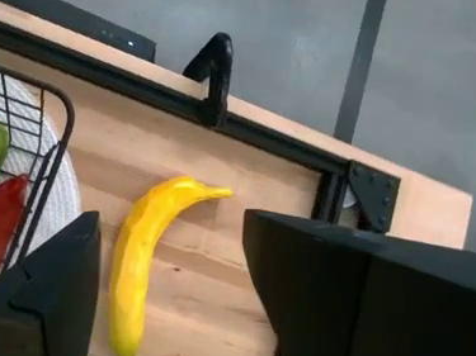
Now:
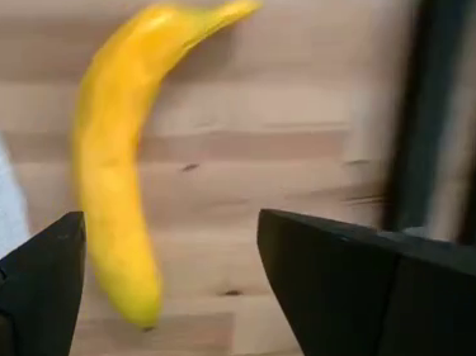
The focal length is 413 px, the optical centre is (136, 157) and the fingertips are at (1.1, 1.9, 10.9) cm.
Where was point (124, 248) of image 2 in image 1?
[132, 296]
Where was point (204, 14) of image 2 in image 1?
[207, 188]
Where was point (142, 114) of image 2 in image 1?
[164, 227]
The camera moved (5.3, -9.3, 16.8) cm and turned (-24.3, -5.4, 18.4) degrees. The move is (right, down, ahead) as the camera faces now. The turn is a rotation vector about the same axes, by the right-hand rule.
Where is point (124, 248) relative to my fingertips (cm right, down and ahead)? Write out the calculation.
In image 1: (132, 296)
Lens distortion: small
Without the rotation = (132, 296) rotated by (24.3, 5.4, -18.4) degrees = (185, 107)
Disparity in y = 107 - 248 = -141 px
Pixels from centre = 107 - 157 = -50 px
Depth = (focal length · move down - pixels from centre · move ahead) / disparity = (413 · (-9.3) - (-50) · 16.8) / (-141) = (-3840.9 - (-840)) / (-141) = -3000.9 / (-141) = 21.3 cm
Right of the camera = (x - centre x) · depth / focal length = (124 - 136) · 21.3 / 413 = -0.6 cm
Down from the camera = (y - centre y) · depth / focal length = (248 - 157) · 21.3 / 413 = 4.7 cm
From the fingertips = (right, down, depth) - fingertips = (-0.6, 4.7, 21.3) - (1.1, 1.9, 10.9) = (-1.7, 2.8, 10.4) cm
Is that point where the fingertips would close? no
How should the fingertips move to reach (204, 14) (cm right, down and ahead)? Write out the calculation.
In image 1: (207, 188)
Lens distortion: small
Without the rotation = (207, 188) rotated by (24.3, 5.4, -18.4) degrees = (231, -26)
Disparity in y = -26 - 14 = -40 px
Pixels from centre = -26 - 157 = -183 px
Depth = (focal length · move down - pixels from centre · move ahead) / disparity = (413 · (-9.3) - (-183) · 16.8) / (-40) = (-3840.9 - (-3074.4)) / (-40) = -766.5 / (-40) = 19.2 cm
Right of the camera = (x - centre x) · depth / focal length = (204 - 136) · 19.2 / 413 = 3.2 cm
Down from the camera = (y - centre y) · depth / focal length = (14 - 157) · 19.2 / 413 = -6.6 cm
From the fingertips = (right, down, depth) - fingertips = (3.2, -6.6, 19.2) - (1.1, 1.9, 10.9) = (2.1, -8.5, 8.3) cm
Is that point where the fingertips would close? no
